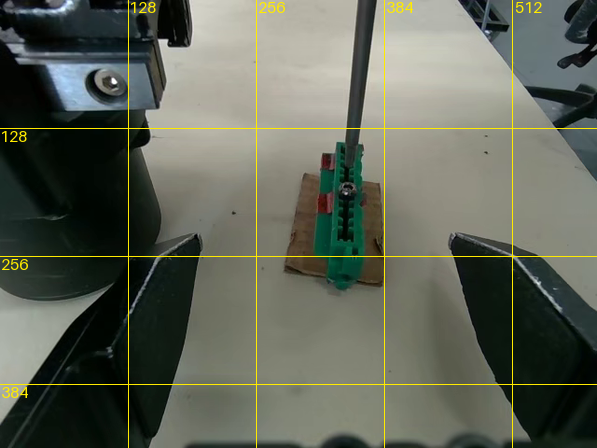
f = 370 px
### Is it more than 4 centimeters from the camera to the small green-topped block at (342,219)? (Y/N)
Y.

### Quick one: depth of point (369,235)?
11 centimeters.

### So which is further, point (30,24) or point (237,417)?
Point (237,417).

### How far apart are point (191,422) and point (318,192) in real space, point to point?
8 centimeters.

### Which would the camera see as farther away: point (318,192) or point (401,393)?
Point (318,192).

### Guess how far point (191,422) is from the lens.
8 centimeters.

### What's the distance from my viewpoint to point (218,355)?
9 centimeters.

